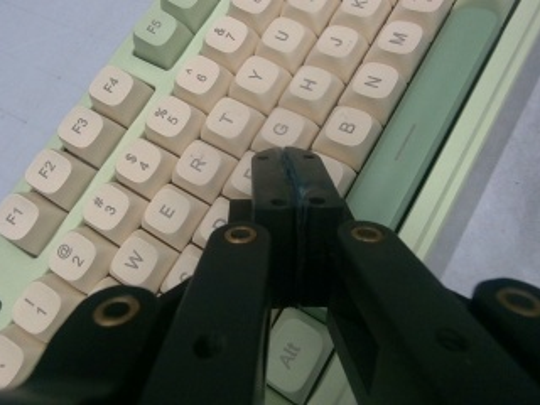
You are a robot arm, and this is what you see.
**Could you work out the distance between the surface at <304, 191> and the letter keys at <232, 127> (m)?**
around 0.064 meters

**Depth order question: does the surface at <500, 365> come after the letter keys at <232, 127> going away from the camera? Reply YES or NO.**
NO

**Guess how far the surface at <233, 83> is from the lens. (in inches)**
around 6.0 inches

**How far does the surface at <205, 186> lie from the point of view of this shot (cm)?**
around 13.7 centimeters

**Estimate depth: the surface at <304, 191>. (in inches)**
around 3.6 inches

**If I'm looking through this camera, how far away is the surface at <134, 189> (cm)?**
around 14.1 centimeters

